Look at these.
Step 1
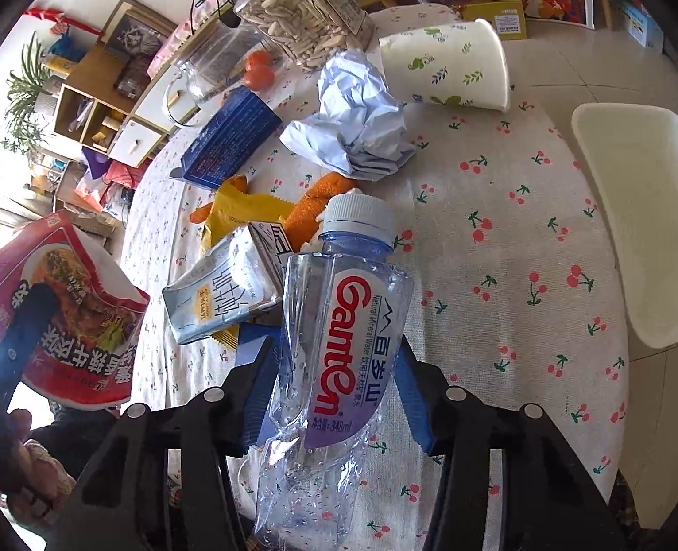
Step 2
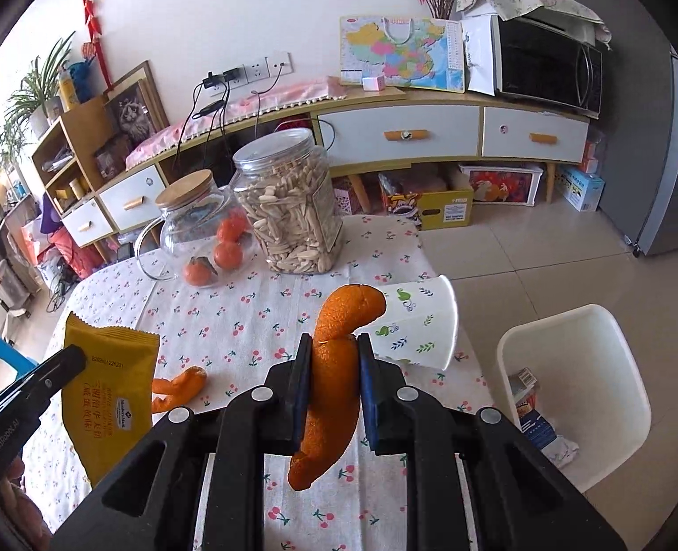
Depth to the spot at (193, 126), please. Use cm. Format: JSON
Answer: {"value_cm": 70}
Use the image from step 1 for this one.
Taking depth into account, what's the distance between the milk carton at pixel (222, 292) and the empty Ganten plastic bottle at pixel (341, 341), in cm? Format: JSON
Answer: {"value_cm": 11}
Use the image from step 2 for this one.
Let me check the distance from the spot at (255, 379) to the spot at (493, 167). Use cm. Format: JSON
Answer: {"value_cm": 95}
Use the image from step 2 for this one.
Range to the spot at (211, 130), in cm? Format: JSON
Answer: {"value_cm": 68}
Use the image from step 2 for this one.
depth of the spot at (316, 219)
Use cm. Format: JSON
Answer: {"value_cm": 28}
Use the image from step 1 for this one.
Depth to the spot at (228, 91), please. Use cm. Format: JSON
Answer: {"value_cm": 27}
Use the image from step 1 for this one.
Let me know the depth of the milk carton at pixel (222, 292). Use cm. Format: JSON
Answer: {"value_cm": 17}
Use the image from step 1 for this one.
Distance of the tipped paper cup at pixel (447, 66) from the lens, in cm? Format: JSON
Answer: {"value_cm": 12}
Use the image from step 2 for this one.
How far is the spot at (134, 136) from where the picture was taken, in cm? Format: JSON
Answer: {"value_cm": 85}
